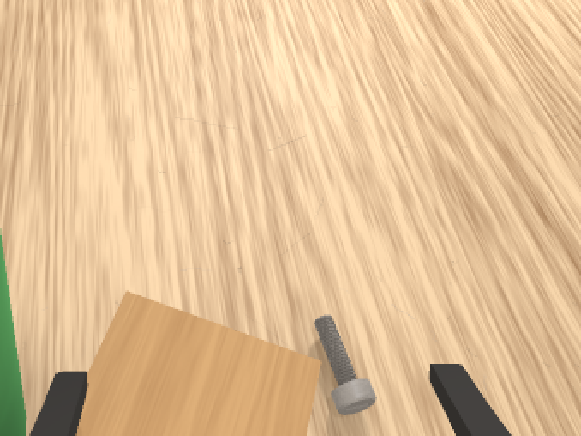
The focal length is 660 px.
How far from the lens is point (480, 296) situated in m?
0.310

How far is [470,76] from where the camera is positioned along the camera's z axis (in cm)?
41.0

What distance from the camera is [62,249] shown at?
10.65 inches

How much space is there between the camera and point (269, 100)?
0.355 meters

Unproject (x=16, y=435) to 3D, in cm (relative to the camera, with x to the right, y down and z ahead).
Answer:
(-8.4, 6.6, 20.3)

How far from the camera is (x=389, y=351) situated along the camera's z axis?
28.2 centimetres

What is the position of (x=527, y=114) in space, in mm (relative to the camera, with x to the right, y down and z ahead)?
(137, -62, 400)

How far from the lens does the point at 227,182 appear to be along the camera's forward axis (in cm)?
31.4

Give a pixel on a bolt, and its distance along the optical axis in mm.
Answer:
(350, 388), 251 mm

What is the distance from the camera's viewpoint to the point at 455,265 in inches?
12.49

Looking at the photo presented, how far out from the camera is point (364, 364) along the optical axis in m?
0.275
